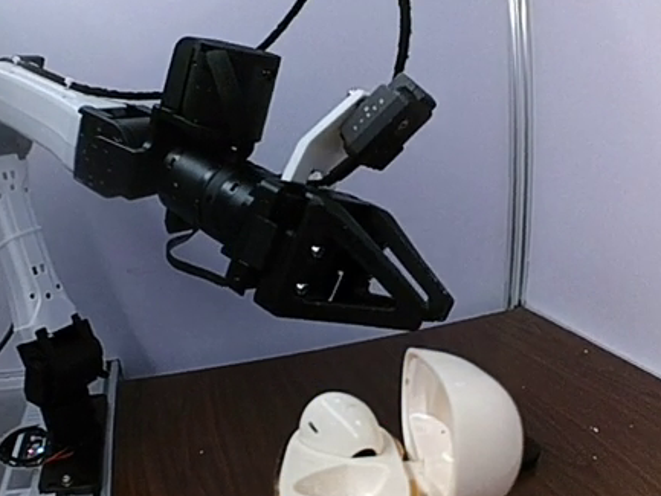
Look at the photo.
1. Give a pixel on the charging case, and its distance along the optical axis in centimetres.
(350, 495), 7.4cm
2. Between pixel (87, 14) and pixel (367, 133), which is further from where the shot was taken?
Pixel (87, 14) is the more distant one.
